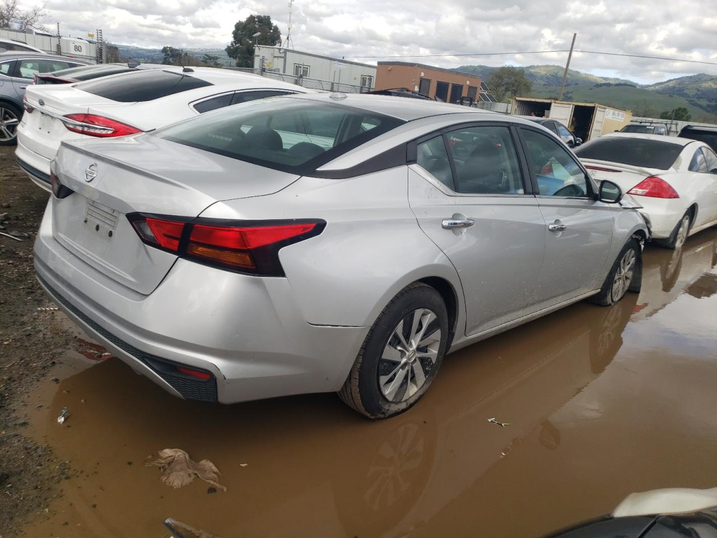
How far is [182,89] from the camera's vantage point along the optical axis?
18.1 ft

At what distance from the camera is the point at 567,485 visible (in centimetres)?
266

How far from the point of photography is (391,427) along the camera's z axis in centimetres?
295

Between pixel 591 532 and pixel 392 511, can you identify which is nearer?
pixel 591 532

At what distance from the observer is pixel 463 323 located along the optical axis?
126 inches

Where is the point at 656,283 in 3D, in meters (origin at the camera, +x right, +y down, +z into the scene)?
(3.38, 0.17, 6.40)

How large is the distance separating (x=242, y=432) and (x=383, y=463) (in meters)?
0.72

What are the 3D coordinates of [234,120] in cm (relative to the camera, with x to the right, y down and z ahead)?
(-71, -85, 325)

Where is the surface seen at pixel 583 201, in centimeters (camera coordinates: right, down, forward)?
(167, -50, 418)

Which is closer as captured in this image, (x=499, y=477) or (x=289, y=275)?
(x=289, y=275)

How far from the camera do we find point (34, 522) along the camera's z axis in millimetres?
2086

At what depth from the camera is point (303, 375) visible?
7.98 ft

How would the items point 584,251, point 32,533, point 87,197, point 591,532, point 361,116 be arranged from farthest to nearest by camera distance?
point 584,251, point 361,116, point 87,197, point 32,533, point 591,532

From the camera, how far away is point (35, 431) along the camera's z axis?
8.49 ft

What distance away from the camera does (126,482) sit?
2.35 m

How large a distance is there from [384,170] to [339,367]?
3.15ft

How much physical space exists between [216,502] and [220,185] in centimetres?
129

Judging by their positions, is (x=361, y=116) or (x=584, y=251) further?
(x=584, y=251)

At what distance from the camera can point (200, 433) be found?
2748 millimetres

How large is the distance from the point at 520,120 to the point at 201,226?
8.15 ft

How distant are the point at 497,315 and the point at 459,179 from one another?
3.00 ft

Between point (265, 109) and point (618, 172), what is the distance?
17.4 ft

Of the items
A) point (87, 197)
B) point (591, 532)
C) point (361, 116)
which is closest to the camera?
point (591, 532)
